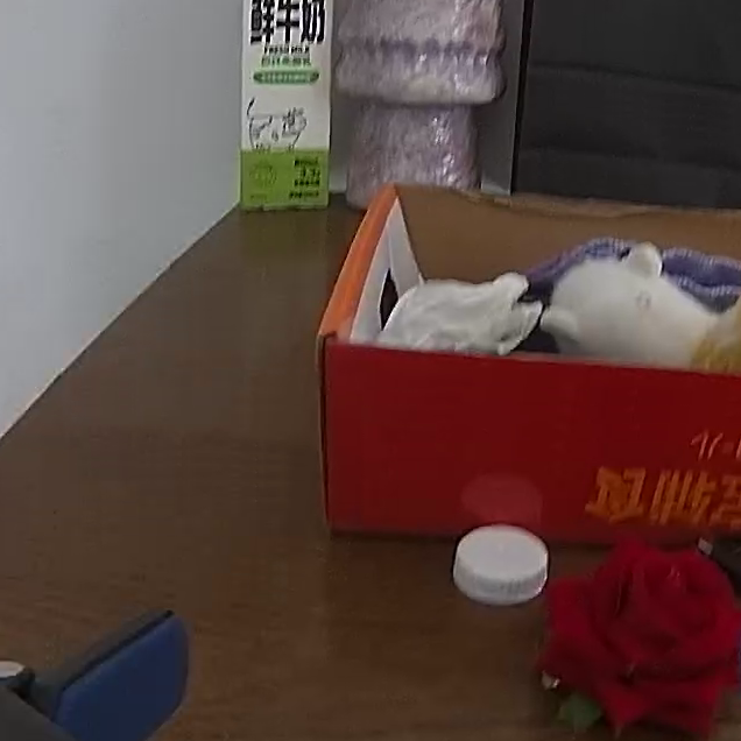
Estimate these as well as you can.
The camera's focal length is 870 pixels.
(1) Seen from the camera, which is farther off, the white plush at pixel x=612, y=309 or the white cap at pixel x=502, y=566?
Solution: white plush
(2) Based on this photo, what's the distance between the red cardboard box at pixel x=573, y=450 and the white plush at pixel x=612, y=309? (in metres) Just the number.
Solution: 0.074
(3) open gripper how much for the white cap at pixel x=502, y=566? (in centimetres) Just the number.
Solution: 2.9
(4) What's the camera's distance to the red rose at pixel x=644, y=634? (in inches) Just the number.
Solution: 8.6
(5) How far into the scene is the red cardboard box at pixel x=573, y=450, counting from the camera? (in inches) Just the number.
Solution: 10.8
